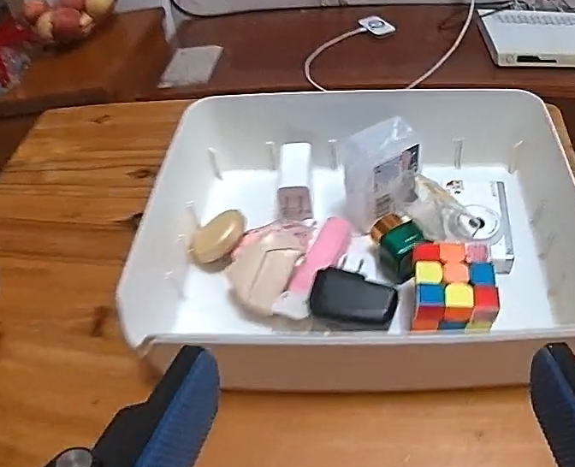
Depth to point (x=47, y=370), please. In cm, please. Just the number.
39.3
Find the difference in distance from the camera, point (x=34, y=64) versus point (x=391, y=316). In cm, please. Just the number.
81.8
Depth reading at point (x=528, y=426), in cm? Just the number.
30.8
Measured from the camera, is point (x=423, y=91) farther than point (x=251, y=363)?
Yes
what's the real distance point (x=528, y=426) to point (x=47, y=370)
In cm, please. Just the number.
36.6
